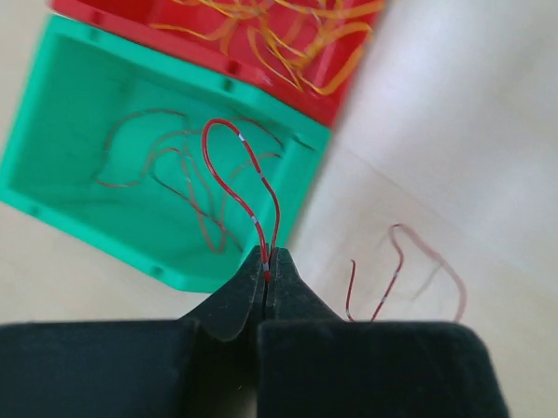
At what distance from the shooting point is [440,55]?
248mm

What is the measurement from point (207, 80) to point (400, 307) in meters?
0.20

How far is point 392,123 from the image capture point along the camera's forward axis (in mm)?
256

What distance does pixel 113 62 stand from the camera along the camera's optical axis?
0.26 metres

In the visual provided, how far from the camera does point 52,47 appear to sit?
220mm

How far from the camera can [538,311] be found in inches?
9.39

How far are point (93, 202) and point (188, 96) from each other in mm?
105

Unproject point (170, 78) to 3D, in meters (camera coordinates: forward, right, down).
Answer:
(0.218, -0.064, -0.077)

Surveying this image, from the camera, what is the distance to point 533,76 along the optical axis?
23.6 centimetres

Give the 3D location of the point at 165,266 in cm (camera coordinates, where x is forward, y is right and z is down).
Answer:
(20.9, -6.5, 3.3)

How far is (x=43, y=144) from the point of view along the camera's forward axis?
0.787 feet

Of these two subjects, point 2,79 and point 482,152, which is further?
point 2,79

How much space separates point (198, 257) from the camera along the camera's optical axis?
242mm

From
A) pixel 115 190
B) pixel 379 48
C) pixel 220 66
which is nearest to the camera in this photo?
pixel 220 66

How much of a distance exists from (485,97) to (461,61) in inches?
1.17

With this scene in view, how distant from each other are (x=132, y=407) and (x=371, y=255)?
0.24 meters

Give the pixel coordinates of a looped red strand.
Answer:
(220,123)

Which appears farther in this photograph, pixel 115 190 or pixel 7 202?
pixel 115 190
